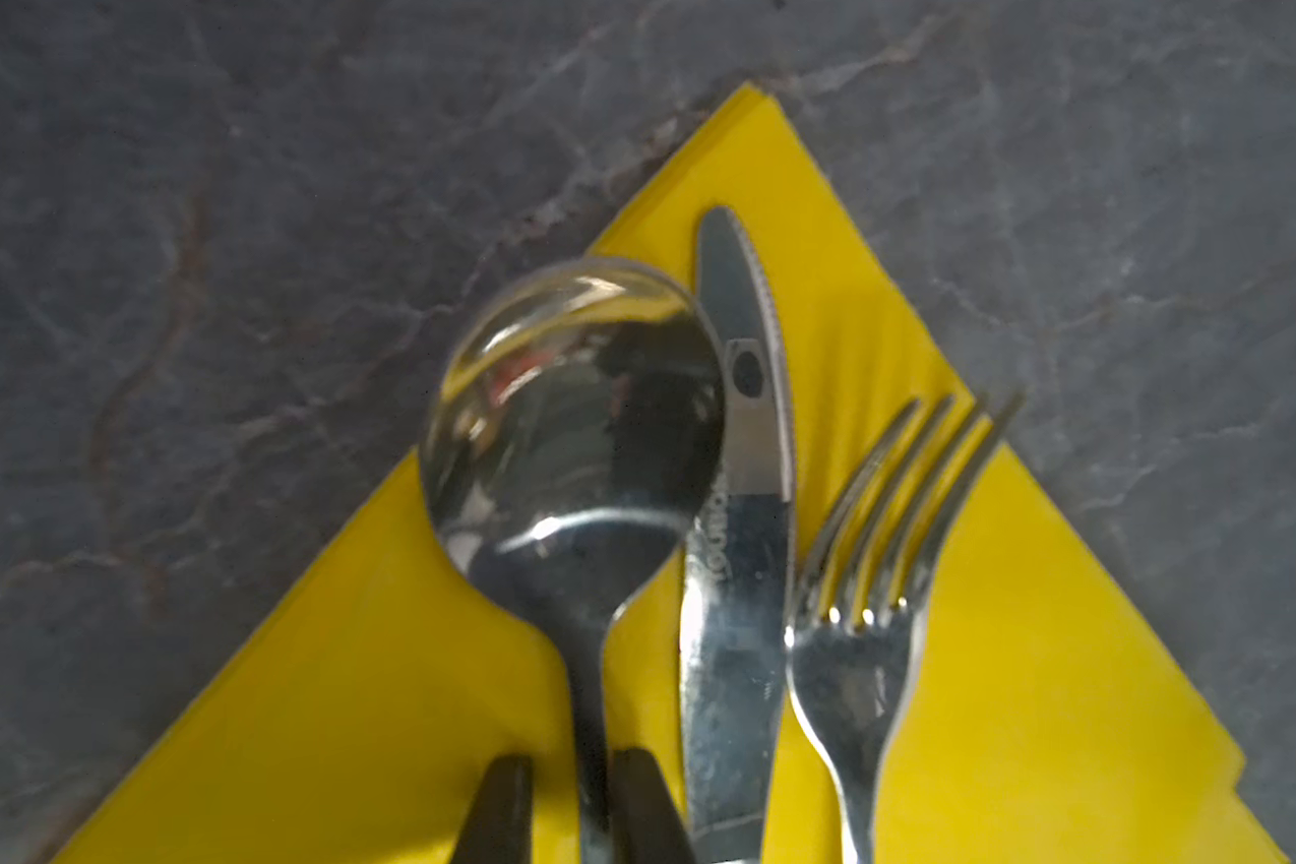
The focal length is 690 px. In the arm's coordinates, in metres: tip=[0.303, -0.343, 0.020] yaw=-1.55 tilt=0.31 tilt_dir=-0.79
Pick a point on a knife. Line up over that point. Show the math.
Knife: at (740, 537)
Where the gripper would land: (543, 775)
Gap right in the image ≈ 0.024 m
Gap up in the image ≈ 0.036 m
Image right, in the arm's axes = (cos(yaw), sin(yaw)) = (cos(-1.55), sin(-1.55)) = (0.021, -1.000)
Image up, in the arm's axes = (-sin(yaw), cos(yaw)) = (1.000, 0.021)
Move = gap right * image right + gap up * image up = 0.024 * (0.021, -1.000) + 0.036 * (1.000, 0.021) = (0.037, -0.023) m
Target = tip + move = (0.303, -0.343) + (0.037, -0.023) = (0.340, -0.366) m
Length of the move = sqrt(0.037^2 + (-0.023)^2) = 0.044 m
Lined up before the move (within 0.02 m)? 0.044 >= 0.02, so no
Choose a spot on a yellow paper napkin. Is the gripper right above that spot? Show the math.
Yellow paper napkin: at (1078, 859)
Where the gripper would land: (543, 775)
Gap right in the image ≈ 0.098 m
Gap up in the image ≈ -0.033 m
Image right, in the arm's axes = (cos(yaw), sin(yaw)) = (cos(-1.55), sin(-1.55)) = (0.021, -1.000)
Image up, in the arm's axes = (-sin(yaw), cos(yaw)) = (1.000, 0.021)
Move = gap right * image right + gap up * image up = 0.098 * (0.021, -1.000) + (-0.033) * (1.000, 0.021) = (-0.031, -0.099) m
Target = tip + move = (0.303, -0.343) + (-0.031, -0.099) = (0.272, -0.442) m
Length of the move = sqrt((-0.031)^2 + (-0.099)^2) = 0.104 m
Lined up (within 0.02 m)? 0.104 >= 0.02, so no
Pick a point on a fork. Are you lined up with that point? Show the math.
Fork: at (855, 642)
Where the gripper would land: (543, 775)
Gap right in the image ≈ 0.044 m
Gap up in the image ≈ 0.018 m
Image right, in the arm's axes = (cos(yaw), sin(yaw)) = (cos(-1.55), sin(-1.55)) = (0.021, -1.000)
Image up, in the arm's axes = (-sin(yaw), cos(yaw)) = (1.000, 0.021)
Move = gap right * image right + gap up * image up = 0.044 * (0.021, -1.000) + 0.018 * (1.000, 0.021) = (0.019, -0.044) m
Target = tip + move = (0.303, -0.343) + (0.019, -0.044) = (0.322, -0.387) m
Length of the move = sqrt(0.019^2 + (-0.044)^2) = 0.048 m
Lined up (within 0.02 m)? 0.048 >= 0.02, so no
